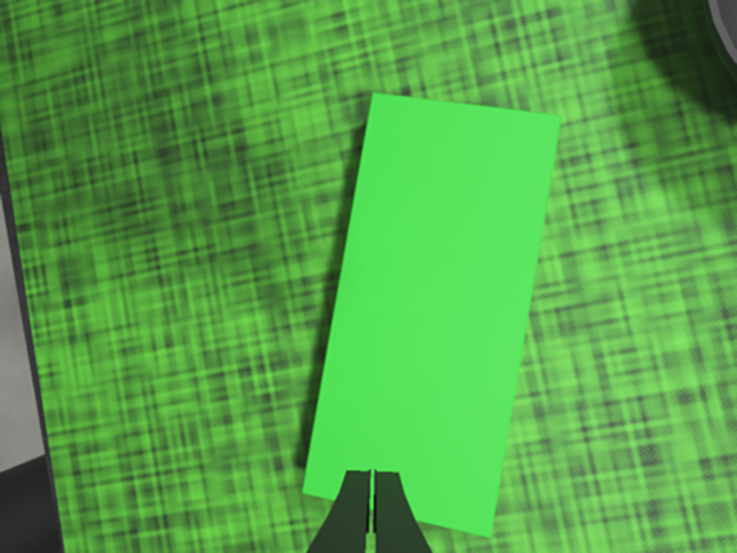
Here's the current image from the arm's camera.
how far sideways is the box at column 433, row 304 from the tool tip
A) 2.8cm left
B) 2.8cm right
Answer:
B
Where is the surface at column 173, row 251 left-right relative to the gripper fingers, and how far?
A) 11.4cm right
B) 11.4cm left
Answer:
B
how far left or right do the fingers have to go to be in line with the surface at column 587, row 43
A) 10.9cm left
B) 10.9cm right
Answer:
B
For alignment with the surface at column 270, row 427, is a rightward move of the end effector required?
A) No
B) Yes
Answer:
A
